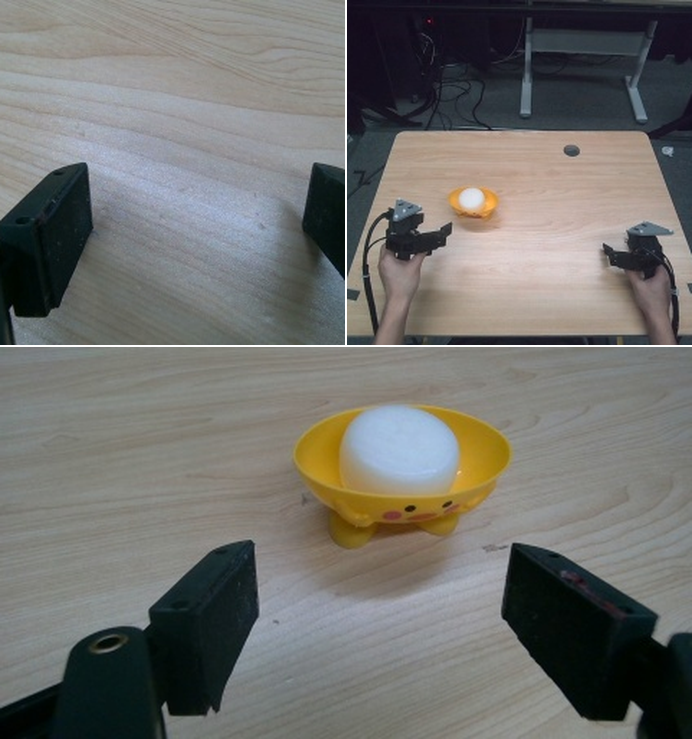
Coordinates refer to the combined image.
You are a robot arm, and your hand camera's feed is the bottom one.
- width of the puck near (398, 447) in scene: 63 millimetres.
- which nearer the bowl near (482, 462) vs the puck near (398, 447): The puck.
